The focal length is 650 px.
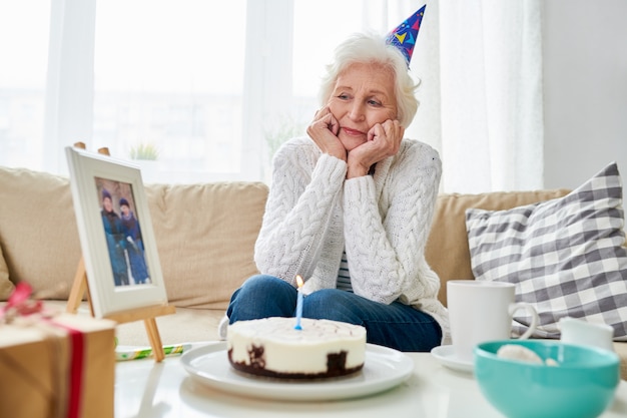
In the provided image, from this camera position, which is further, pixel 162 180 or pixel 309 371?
pixel 162 180

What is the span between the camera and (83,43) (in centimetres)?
301

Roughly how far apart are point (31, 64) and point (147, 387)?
2575 millimetres

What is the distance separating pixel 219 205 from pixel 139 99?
3.19ft

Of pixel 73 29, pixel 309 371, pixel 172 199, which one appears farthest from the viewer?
pixel 73 29

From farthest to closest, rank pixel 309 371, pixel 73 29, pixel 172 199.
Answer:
pixel 73 29
pixel 172 199
pixel 309 371

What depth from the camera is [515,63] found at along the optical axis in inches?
124

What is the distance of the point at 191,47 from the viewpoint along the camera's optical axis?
307cm

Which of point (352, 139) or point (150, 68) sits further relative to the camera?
point (150, 68)

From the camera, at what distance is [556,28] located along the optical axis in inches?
126

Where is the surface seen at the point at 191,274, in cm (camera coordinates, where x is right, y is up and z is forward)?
(-42, -23, 225)

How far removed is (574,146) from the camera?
3.21 m

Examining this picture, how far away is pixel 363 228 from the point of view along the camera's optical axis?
1.67 meters

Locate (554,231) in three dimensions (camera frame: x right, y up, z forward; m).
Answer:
(0.76, -0.07, 2.04)

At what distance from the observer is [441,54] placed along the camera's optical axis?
10.3 feet

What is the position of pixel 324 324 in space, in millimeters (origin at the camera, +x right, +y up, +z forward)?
(15, -166, 937)

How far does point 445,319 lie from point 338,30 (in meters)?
1.89

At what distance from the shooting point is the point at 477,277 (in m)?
2.15

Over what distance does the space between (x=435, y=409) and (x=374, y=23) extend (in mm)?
2525

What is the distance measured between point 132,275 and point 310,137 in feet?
3.44

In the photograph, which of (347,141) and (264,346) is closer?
(264,346)

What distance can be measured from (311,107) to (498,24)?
0.99 m

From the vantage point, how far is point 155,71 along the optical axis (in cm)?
304
